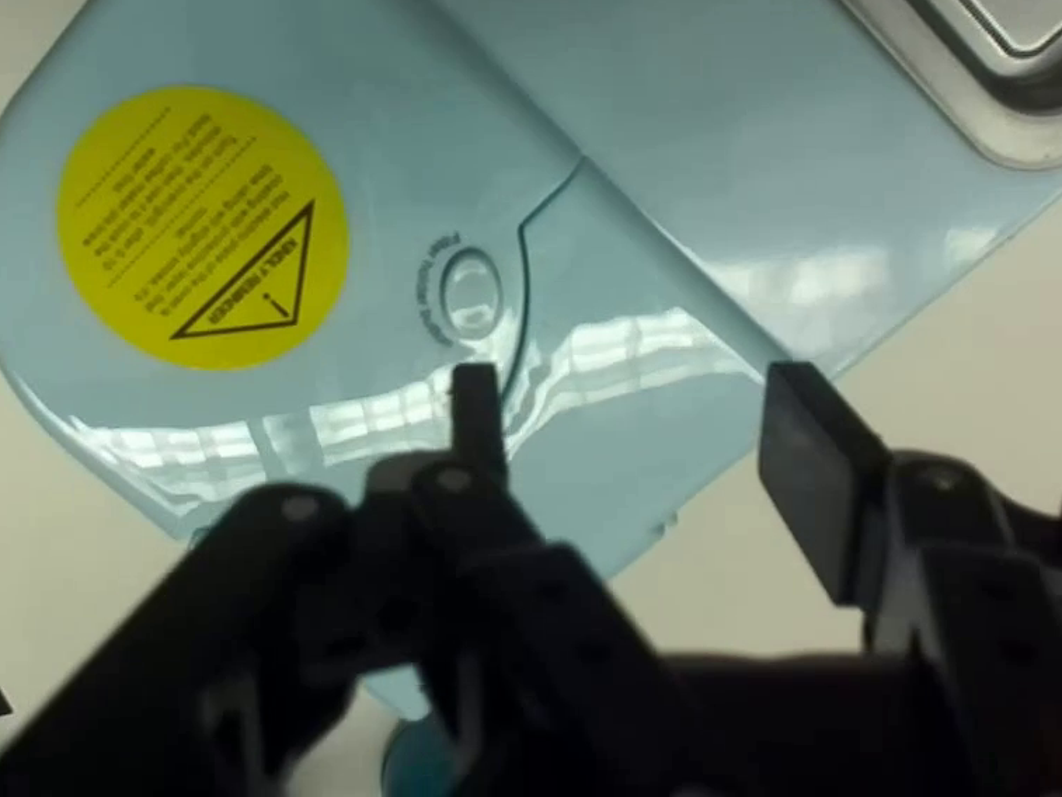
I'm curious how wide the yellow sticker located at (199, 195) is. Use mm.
64
